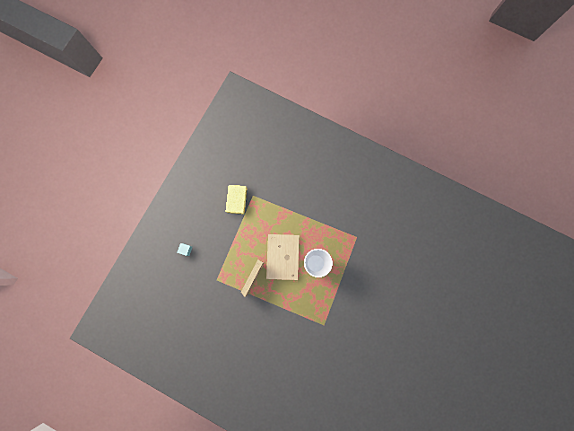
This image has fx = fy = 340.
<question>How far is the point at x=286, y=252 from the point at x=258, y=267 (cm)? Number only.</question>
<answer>10.2</answer>
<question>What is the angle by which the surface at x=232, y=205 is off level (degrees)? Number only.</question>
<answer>0</answer>
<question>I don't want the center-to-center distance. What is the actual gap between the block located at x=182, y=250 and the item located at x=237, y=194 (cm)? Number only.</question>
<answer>15.4</answer>
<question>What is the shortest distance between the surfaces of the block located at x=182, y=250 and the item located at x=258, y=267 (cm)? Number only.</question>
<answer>20.0</answer>
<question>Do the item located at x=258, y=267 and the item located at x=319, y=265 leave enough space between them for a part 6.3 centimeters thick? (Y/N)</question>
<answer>Y</answer>
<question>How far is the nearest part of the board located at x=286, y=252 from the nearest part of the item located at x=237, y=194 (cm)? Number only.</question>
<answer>10.3</answer>
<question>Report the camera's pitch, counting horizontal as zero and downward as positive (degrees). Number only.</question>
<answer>81</answer>
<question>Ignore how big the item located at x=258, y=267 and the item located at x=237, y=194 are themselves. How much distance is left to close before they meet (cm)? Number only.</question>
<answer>15.3</answer>
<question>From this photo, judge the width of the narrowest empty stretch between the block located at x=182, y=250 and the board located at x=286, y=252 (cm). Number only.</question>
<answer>24.1</answer>
